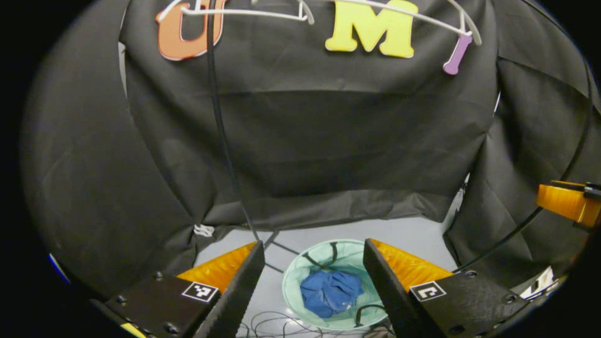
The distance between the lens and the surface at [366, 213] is one hundred three centimetres.
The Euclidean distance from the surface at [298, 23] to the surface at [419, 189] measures one hundred eight centimetres.
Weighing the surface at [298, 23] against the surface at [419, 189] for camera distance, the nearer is the surface at [298, 23].
